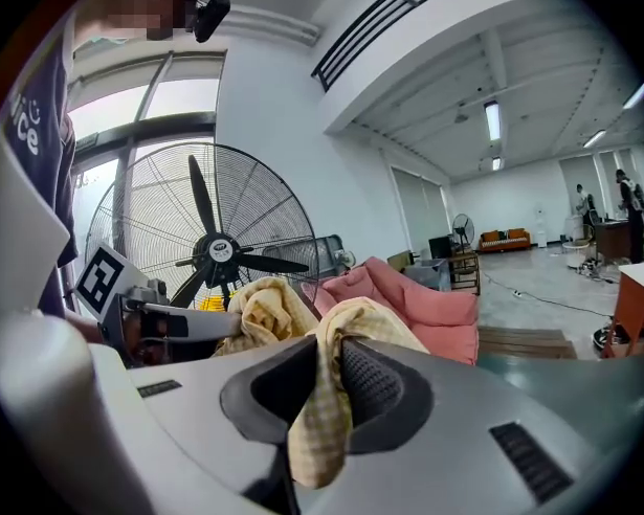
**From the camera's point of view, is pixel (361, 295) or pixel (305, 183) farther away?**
In this photo, of pixel (305, 183) and pixel (361, 295), the more distant one is pixel (305, 183).

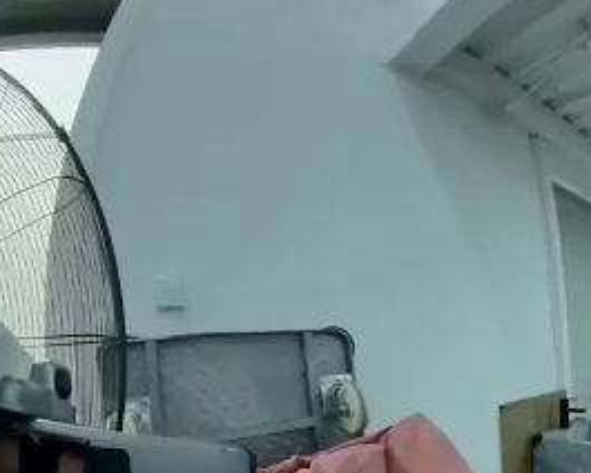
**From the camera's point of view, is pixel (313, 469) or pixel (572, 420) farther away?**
In this photo, of pixel (572, 420) and pixel (313, 469), the more distant one is pixel (572, 420).

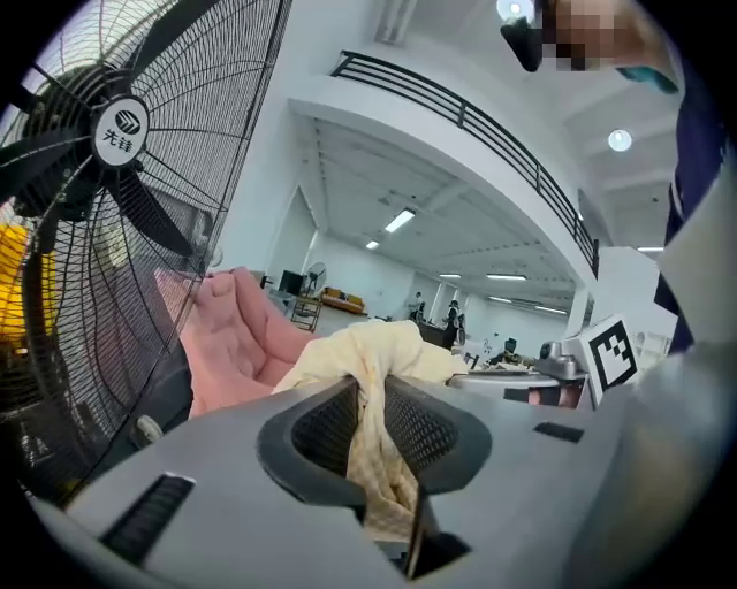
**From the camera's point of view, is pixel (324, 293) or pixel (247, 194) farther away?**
In this photo, of pixel (247, 194) and pixel (324, 293), the more distant one is pixel (324, 293).

